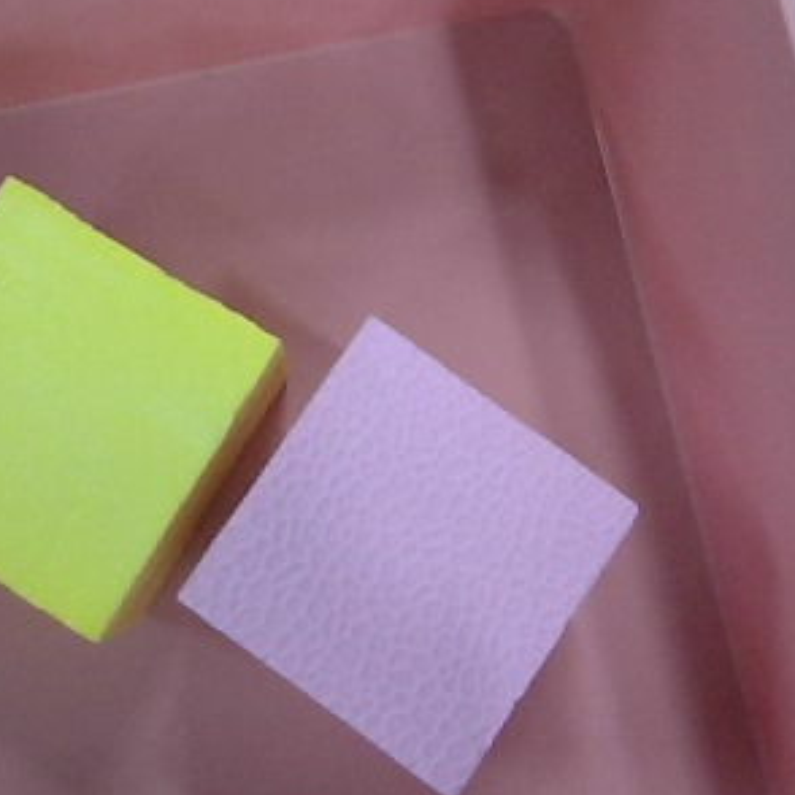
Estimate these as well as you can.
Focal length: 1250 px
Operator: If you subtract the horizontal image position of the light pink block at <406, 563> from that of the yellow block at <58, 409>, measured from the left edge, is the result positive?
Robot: No.
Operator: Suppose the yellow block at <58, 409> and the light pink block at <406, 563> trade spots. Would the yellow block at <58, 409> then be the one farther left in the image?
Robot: No.
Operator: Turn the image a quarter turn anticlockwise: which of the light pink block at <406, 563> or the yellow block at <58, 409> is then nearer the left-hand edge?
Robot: The yellow block.
